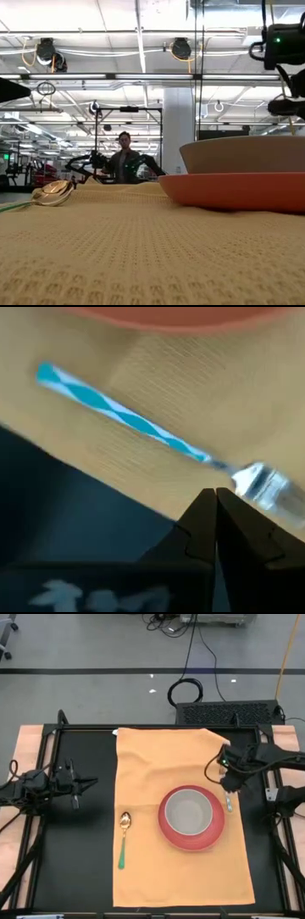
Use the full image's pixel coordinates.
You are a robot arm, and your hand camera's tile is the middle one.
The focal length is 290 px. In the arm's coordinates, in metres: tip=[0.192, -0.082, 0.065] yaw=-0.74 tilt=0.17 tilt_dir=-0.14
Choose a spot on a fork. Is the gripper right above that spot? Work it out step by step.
Fork: pixel (156, 434)
Going straight down, the gripper lands at: (188, 452)
Error right in the image ≈ -0.017 m
Error up in the image ≈ 0.011 m
Image right, in the arm's axes = (cos(yaw), sin(yaw)) = (cos(-0.74), sin(-0.74)) = (0.738, -0.674)
Image up, in the arm's axes = (-sin(yaw), cos(yaw)) = (0.674, 0.738)
Move = error right · image right + error up · image up = -0.017 · (0.738, -0.674) + 0.011 · (0.674, 0.738) = (-0.005, 0.020) m
Goal = tip + move = (0.192, -0.082) + (-0.005, 0.020) = (0.187, -0.062) m
Distance to move = √((-0.005)² + 0.020²) = 0.021 m
Lined up (within 0.02 m)? 0.021 ≥ 0.02, so no
